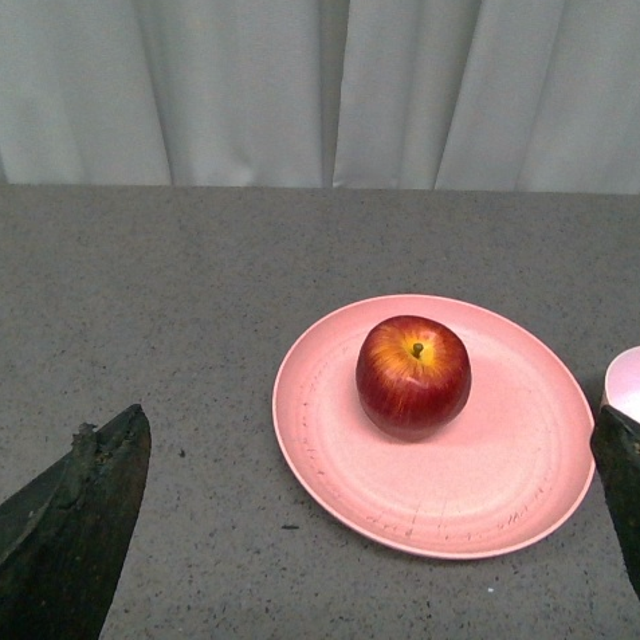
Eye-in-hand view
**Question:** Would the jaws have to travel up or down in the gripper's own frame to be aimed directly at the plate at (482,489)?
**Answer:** down

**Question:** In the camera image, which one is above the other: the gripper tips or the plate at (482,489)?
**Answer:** the gripper tips

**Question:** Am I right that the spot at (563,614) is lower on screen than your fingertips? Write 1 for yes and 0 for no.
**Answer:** 1

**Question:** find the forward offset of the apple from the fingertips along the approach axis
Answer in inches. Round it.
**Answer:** about 8 in

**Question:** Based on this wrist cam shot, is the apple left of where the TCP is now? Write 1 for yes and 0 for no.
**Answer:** 0

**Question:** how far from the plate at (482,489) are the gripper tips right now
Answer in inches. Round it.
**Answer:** about 11 in

